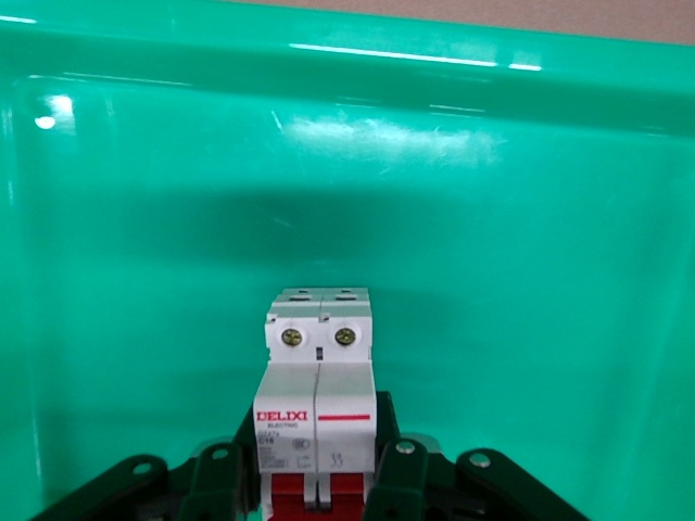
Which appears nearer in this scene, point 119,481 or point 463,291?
point 119,481

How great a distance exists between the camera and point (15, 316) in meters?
0.182

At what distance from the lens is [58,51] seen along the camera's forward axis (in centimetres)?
14.7

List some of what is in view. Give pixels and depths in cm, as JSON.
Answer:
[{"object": "breaker", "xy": [317, 396], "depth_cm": 12.7}, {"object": "shiny green tray", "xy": [131, 217], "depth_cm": 17.6}]

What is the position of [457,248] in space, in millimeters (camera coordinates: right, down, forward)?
(45, -6, 176)

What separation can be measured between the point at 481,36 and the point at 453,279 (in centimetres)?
9.2

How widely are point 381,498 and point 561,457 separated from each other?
0.152 metres

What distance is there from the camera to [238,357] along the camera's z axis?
0.190 metres

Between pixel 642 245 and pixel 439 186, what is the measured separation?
89mm

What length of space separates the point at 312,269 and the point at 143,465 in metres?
0.095

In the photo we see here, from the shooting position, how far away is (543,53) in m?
0.133

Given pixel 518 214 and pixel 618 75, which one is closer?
pixel 618 75

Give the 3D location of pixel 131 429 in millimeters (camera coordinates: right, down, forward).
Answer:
(-105, 80, 200)

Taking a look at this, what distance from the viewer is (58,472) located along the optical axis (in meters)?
0.206

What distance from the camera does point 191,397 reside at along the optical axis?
0.640 feet

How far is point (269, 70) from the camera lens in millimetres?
148

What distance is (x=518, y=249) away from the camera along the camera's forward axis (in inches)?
6.92

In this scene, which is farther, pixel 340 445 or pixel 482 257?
pixel 482 257
